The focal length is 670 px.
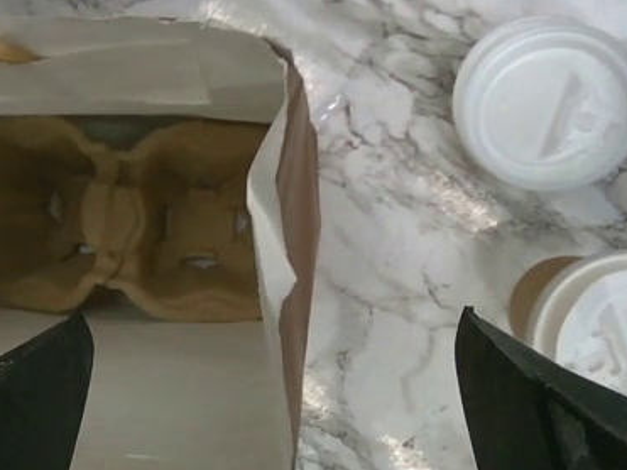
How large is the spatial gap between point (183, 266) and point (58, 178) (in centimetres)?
9.1

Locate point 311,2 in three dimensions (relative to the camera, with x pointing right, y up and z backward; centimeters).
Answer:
(-0.1, 13.7, -39.3)

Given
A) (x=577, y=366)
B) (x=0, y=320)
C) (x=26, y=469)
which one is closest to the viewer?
(x=26, y=469)

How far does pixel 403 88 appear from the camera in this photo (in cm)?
39.9

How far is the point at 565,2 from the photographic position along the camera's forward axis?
39.4 cm

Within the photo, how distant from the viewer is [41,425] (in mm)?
118

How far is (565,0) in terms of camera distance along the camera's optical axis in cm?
39.4

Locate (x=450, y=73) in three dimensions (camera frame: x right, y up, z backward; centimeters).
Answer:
(8.1, 9.6, -39.8)

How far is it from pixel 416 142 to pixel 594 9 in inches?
5.11

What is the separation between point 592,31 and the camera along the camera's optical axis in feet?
1.164

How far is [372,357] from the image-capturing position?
416mm

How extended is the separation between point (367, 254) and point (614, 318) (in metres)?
0.147

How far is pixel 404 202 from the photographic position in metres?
0.406

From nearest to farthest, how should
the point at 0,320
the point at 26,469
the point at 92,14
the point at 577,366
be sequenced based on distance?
the point at 26,469
the point at 577,366
the point at 0,320
the point at 92,14

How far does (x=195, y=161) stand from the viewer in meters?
0.364

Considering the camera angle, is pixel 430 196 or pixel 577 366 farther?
pixel 430 196

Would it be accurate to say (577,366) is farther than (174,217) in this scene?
No

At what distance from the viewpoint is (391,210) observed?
40.6 centimetres

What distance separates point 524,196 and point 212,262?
192mm

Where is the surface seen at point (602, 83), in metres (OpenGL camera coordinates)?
(0.154, 0.080, -0.356)

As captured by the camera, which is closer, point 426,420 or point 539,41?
point 539,41

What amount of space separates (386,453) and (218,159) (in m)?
0.214

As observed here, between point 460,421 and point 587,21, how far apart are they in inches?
10.05
